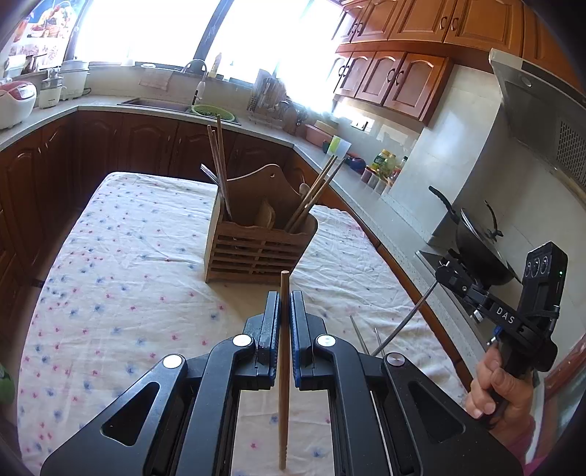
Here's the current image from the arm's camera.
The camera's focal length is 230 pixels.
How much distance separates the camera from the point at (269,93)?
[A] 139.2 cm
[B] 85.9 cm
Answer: A
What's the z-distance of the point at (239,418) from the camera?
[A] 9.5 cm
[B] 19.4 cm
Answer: B
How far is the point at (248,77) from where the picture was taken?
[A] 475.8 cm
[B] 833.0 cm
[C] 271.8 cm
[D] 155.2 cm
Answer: D
